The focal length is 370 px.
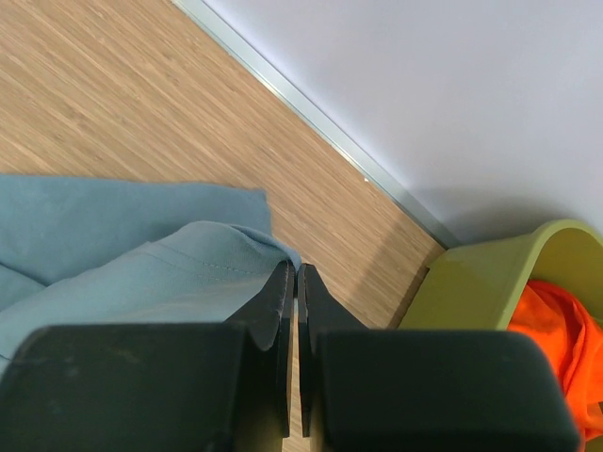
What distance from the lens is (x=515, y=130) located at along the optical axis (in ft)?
1.117

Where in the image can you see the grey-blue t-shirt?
(142, 265)

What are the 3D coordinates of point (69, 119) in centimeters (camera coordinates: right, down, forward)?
(-21.8, -9.9, 34.0)

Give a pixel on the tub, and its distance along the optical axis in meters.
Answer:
(471, 283), 0.377 meters

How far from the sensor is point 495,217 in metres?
0.457

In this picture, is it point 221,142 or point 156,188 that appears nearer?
point 156,188

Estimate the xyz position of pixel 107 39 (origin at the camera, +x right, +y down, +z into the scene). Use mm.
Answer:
(-193, -185, 362)

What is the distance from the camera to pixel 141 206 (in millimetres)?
356

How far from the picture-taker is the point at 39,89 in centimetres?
33.3

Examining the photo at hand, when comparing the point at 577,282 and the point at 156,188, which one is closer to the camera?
the point at 156,188

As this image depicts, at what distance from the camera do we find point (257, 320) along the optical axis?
8.6cm

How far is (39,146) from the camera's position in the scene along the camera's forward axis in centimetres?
32.8

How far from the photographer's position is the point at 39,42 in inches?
13.27

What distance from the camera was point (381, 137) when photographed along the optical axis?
1.472 feet

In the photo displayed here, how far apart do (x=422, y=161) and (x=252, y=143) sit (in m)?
0.204

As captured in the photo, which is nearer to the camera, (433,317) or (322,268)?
(433,317)

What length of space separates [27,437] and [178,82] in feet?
1.340

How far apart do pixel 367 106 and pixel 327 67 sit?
2.47 inches

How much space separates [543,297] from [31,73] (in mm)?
593
